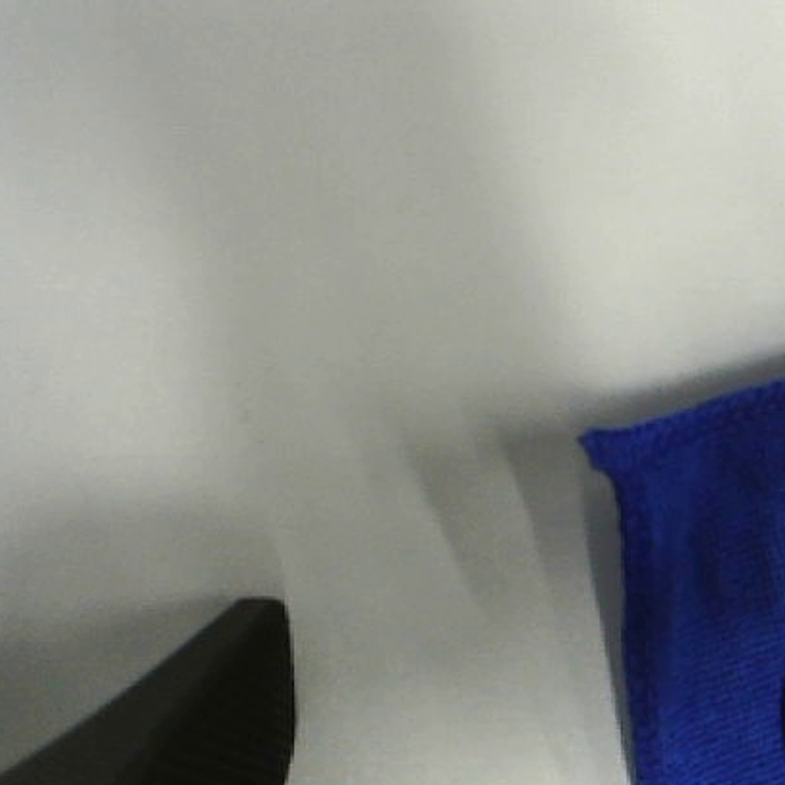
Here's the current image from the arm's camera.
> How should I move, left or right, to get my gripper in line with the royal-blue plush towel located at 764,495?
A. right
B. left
A
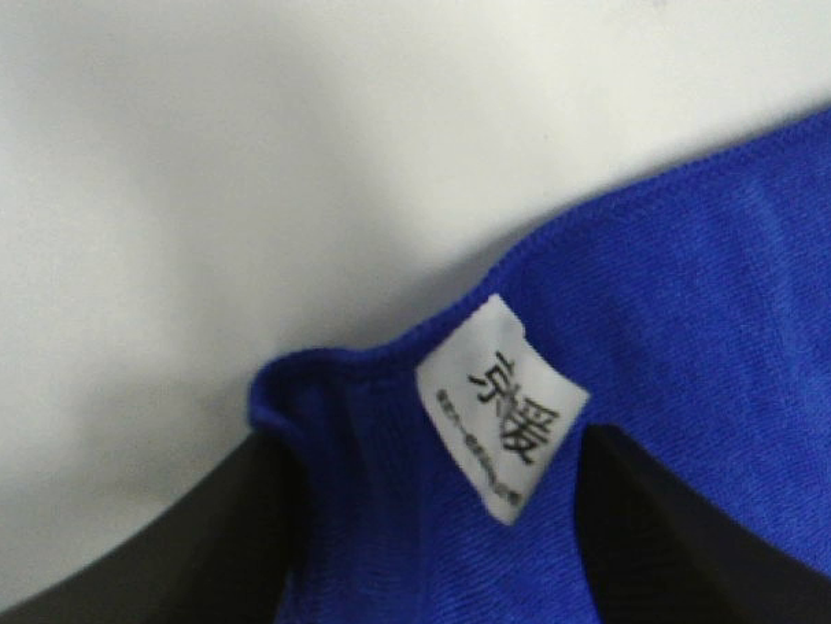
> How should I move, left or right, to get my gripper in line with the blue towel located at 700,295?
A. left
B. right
B
